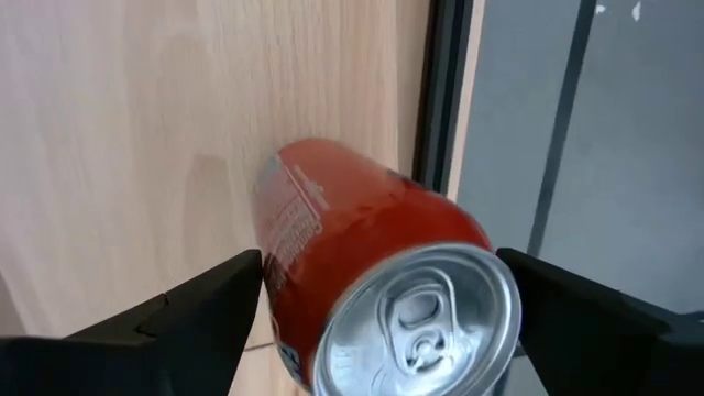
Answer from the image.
the red can located at column 352, row 274 horizontal side vs hand	left
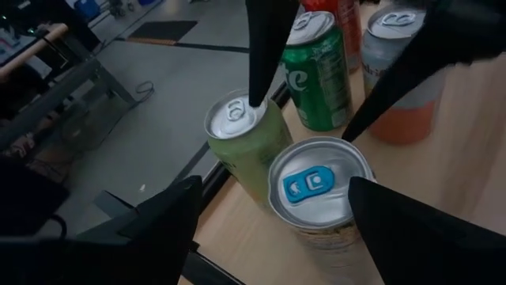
the pale green can located at column 241, row 138 horizontal side vs hand	left
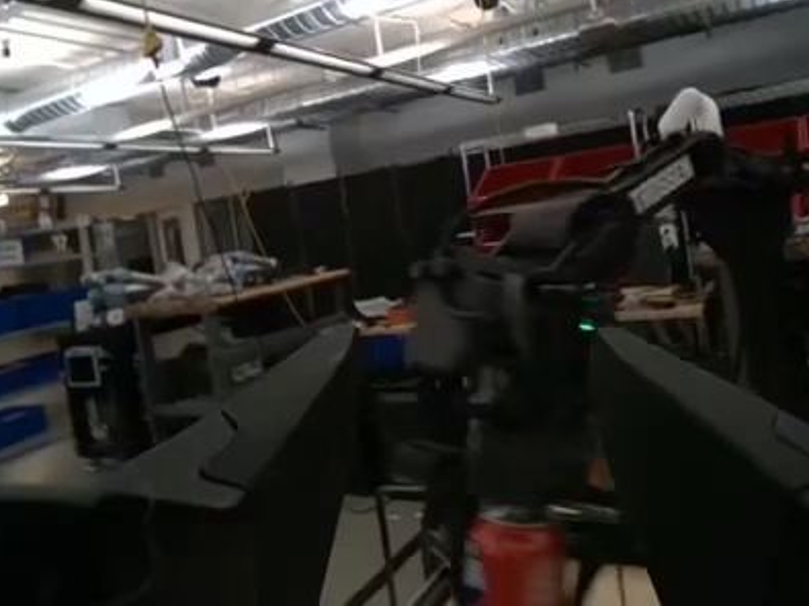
the red can located at column 511, row 555 horizontal side vs hand	right
